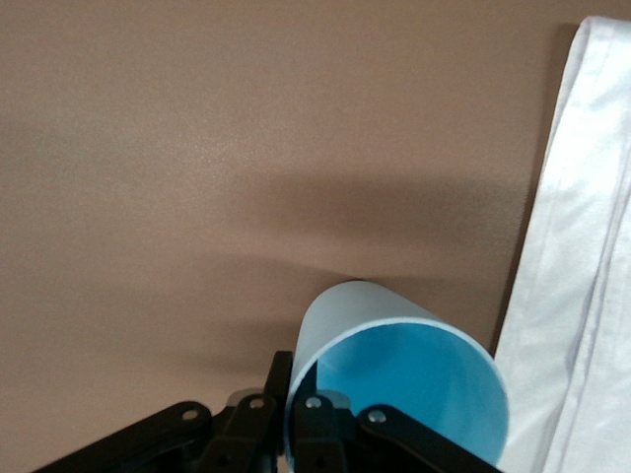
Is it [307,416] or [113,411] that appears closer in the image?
[307,416]

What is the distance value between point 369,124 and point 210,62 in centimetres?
8.4

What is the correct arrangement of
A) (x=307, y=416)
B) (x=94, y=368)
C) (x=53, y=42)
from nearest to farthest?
(x=307, y=416) → (x=53, y=42) → (x=94, y=368)

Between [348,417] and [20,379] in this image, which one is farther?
[20,379]

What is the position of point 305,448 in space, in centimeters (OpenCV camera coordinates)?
(-0.3, 4.9, 9.0)

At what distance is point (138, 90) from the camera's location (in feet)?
0.617

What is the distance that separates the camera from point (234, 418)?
10.8cm

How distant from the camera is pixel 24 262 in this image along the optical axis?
0.200 metres

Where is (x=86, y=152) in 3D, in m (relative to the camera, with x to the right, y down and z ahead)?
(-0.118, -0.045, 0.192)

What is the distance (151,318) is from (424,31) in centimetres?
20.4

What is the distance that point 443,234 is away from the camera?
20.0 centimetres

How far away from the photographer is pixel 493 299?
205 mm

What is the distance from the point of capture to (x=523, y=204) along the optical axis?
0.198 metres

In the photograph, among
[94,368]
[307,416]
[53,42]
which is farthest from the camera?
[94,368]

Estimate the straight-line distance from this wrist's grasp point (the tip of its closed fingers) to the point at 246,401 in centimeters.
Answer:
4.9

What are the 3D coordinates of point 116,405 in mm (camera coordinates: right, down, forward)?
(-113, 92, 212)

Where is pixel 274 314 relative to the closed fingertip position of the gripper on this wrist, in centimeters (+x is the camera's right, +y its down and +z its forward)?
(-1.3, -2.2, 4.1)

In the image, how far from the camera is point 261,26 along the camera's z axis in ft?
0.606

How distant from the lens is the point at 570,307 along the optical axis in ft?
0.668

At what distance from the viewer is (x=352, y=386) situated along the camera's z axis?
0.204m

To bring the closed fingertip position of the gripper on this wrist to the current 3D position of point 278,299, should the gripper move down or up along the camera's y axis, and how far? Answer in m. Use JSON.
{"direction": "up", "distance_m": 0.031}

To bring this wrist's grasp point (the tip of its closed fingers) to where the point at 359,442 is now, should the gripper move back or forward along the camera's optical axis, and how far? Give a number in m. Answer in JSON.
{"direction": "back", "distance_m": 0.056}

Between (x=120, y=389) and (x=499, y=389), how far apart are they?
0.192 m

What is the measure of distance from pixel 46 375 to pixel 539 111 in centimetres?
29.7

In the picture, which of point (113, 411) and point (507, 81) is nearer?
point (507, 81)

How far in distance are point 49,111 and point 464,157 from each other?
0.689 feet

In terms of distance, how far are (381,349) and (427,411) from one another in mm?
44
